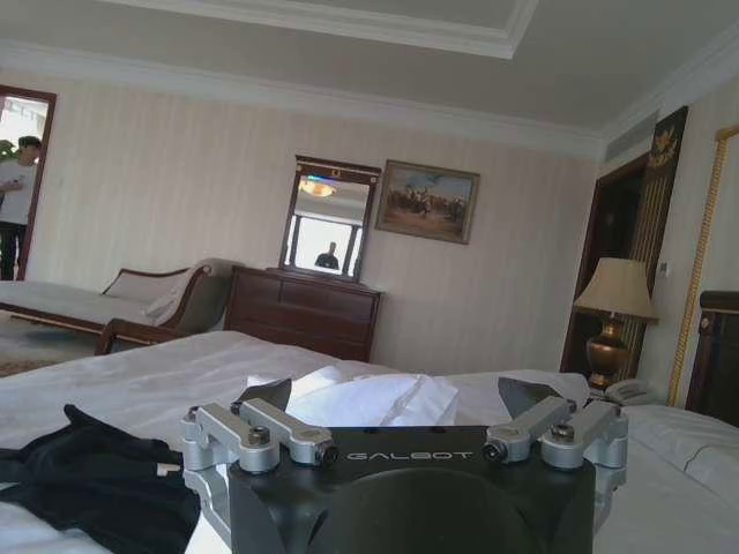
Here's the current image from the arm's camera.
Point 693,364 is at a depth of 6.7 feet.
As the crow flies, point 456,53 to point 154,255 is 9.6 feet.
Given point 704,426 and point 154,255, the farther one from the lens is point 154,255.
